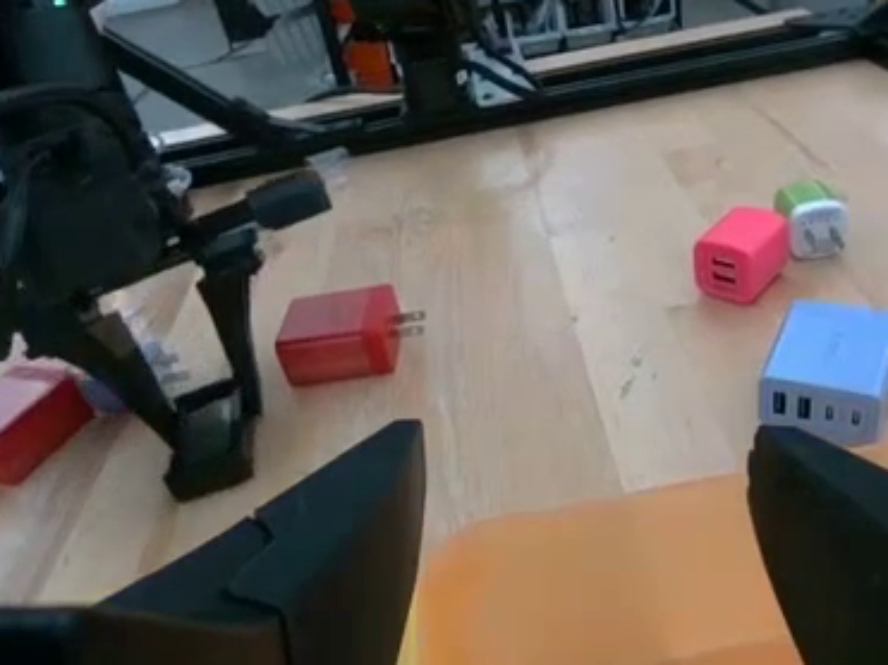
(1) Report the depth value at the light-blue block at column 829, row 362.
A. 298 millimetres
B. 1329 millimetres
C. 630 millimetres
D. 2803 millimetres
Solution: A. 298 millimetres
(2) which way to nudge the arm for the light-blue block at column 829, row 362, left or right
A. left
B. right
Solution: B. right
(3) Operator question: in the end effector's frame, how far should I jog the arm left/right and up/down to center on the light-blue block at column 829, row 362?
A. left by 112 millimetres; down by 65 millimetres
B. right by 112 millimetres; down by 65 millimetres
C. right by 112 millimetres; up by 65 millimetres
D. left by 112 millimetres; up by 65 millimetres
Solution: B. right by 112 millimetres; down by 65 millimetres
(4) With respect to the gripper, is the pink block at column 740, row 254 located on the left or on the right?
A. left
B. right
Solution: B. right
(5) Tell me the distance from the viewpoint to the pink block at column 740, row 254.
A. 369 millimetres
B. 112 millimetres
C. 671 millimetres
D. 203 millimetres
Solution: A. 369 millimetres
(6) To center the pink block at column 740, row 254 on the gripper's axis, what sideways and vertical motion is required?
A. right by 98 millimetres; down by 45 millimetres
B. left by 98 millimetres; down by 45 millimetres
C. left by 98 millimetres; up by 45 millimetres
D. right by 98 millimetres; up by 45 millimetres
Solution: A. right by 98 millimetres; down by 45 millimetres
